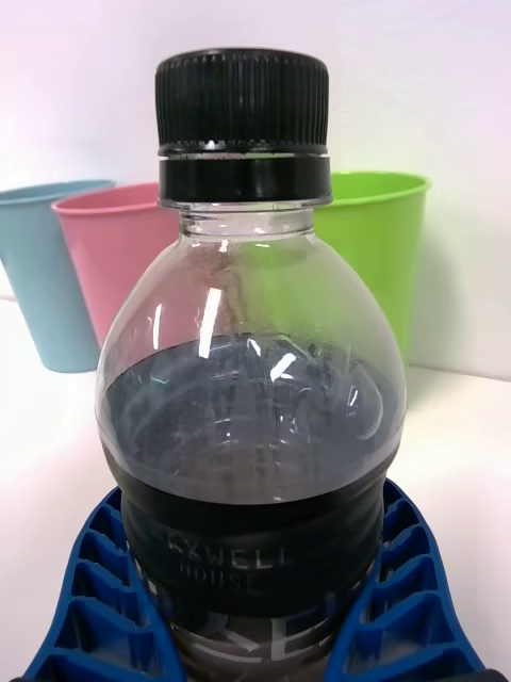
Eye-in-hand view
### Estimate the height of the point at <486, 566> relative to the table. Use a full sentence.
Relative to the table, the height of the point at <486, 566> is 0 mm.

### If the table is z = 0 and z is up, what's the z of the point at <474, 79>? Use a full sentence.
Relative to the table, the height of the point at <474, 79> is 286 mm.

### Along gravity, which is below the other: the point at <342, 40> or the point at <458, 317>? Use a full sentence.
Of the point at <342, 40> and the point at <458, 317>, the point at <458, 317> is lower.

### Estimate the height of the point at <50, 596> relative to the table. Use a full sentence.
Measured up from the table, the point at <50, 596> is at 0 mm.

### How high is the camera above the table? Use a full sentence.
The lens's height over the table is 270 mm.

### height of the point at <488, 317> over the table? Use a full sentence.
The point at <488, 317> is 73 mm above the table.

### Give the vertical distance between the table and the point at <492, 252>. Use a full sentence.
Relative to the table, the height of the point at <492, 252> is 140 mm.

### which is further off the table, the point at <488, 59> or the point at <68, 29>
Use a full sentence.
The one that's higher is the point at <68, 29>.

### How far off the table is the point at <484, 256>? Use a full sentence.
The point at <484, 256> is 135 mm above the table.

